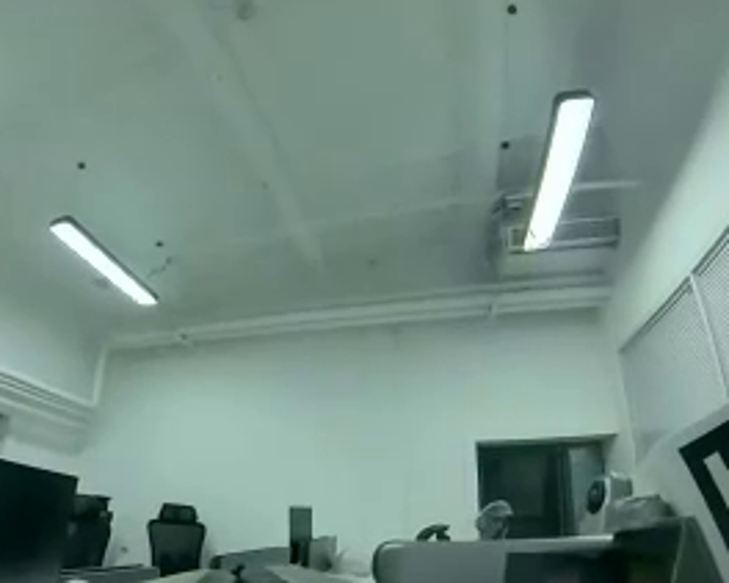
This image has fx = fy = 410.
**Question:** What's the camera's distance to the spot at (338,12)?
**Answer:** Somewhere near 2.31 m.

**Question:** Where along the depth axis is the spot at (178,67), counting from the camera?
**Answer:** 2.30 m or so.

**Question:** Which is further off, the spot at (144,518) or the spot at (4,156)?
**Answer:** The spot at (144,518).

**Question:** Measure the spot at (4,156) to the spot at (559,277), straight line.
**Answer:** They're about 4.65 m apart.

**Question:** How far are the spot at (144,518) and the spot at (153,534) from each other?
**Answer:** My estimate is 0.54 m.

